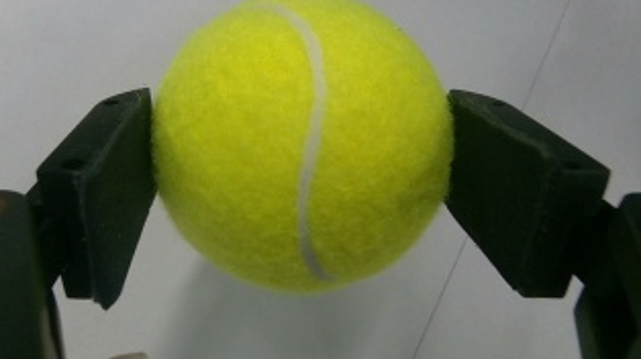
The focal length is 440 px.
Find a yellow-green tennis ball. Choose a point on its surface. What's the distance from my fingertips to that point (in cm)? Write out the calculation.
Where the fingertips would meet: pixel (289, 140), depth: about 10.8 cm
Yellow-green tennis ball: pixel (303, 123), depth: about 7.8 cm
Ahead = object depth - fingertip depth = 7.8 - 10.8 = -3.0 cm
Right of the fingertips: about 0.1 cm
Down from the fingertips: about -0.2 cm
Distance = sqrt(ahead^2 + right^2 + down^2) = sqrt((-3.0)^2 + 0.1^2 + (-0.2)^2) = 3.0 cm
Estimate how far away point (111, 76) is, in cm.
19.4
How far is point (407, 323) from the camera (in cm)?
16.6
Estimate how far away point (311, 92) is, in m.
0.078
